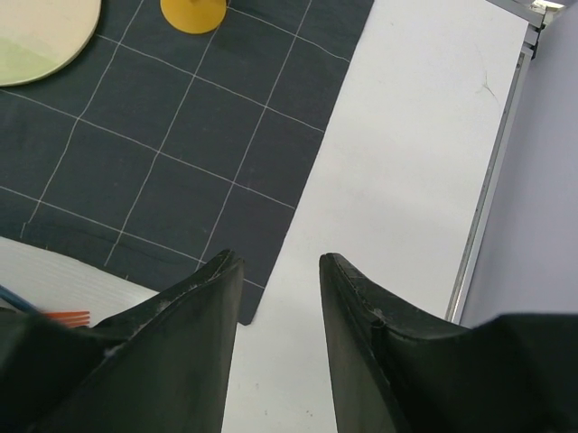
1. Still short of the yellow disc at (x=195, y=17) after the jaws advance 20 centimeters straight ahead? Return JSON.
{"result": true}
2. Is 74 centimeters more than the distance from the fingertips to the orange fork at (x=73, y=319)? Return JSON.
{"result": true}
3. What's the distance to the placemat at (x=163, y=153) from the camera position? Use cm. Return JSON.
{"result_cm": 38.5}
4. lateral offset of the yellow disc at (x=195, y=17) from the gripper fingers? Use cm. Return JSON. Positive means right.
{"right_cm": -10.4}
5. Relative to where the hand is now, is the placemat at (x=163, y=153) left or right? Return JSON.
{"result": "left"}
